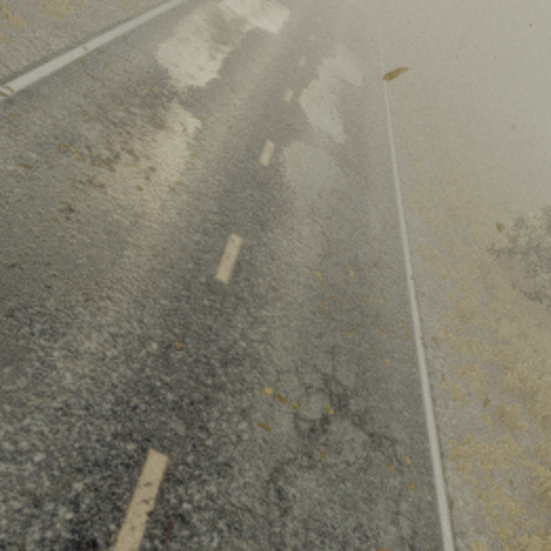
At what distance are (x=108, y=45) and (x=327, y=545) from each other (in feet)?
37.4

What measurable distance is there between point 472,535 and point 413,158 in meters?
17.1

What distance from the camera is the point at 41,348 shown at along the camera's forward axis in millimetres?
6961

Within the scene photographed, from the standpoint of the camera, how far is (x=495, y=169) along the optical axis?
2999cm

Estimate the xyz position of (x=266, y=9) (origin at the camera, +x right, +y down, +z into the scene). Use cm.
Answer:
(-1, -965, 2692)

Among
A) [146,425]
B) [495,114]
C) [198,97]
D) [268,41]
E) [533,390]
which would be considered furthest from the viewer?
[495,114]

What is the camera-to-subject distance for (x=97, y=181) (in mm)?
10110

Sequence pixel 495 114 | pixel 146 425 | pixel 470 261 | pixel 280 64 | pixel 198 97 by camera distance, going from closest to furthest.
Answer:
pixel 146 425
pixel 198 97
pixel 470 261
pixel 280 64
pixel 495 114

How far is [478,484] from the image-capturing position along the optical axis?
926 centimetres

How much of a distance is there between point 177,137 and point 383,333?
197 inches

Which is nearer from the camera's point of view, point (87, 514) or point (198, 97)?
point (87, 514)

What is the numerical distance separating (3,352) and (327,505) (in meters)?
3.42

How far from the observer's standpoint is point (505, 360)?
1333 cm

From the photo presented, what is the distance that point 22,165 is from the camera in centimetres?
949

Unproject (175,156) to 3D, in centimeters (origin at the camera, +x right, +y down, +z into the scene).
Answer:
(-149, -189, 1208)

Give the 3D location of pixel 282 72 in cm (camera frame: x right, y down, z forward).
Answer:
(44, -577, 2079)

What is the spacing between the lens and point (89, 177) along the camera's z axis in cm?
1009

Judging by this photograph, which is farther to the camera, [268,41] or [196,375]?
[268,41]

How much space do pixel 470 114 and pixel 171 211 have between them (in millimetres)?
31294

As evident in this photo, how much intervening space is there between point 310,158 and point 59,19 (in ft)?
17.6

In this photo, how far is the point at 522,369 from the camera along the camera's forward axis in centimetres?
1297

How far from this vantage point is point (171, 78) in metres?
15.0

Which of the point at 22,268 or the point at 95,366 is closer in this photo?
the point at 95,366
